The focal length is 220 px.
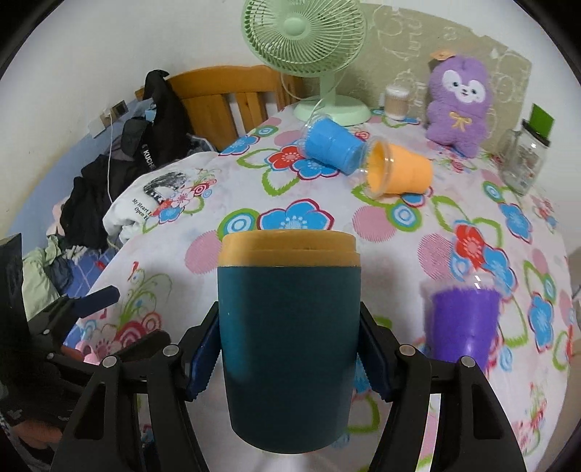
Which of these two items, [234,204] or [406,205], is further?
[234,204]

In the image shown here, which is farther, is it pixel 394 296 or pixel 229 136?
pixel 229 136

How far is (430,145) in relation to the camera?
1.116 ft

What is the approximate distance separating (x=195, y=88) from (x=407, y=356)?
36.73 inches

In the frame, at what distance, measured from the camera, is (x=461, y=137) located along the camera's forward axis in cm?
29.1

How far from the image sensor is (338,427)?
0.080 meters

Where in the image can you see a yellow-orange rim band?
(288, 249)

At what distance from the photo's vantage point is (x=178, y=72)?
607mm

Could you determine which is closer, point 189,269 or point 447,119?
point 189,269

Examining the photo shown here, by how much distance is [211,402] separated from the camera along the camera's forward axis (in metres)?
0.158

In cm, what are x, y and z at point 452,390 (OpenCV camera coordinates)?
(6.4, 5.5, 5.5)

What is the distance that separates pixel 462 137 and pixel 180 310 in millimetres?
535

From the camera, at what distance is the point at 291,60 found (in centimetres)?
28.3

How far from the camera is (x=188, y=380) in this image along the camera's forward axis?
6.2cm

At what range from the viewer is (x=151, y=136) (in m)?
0.651

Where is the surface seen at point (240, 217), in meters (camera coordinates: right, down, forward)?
(-0.061, -0.039, 0.277)

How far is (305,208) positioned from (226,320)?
0.207 meters
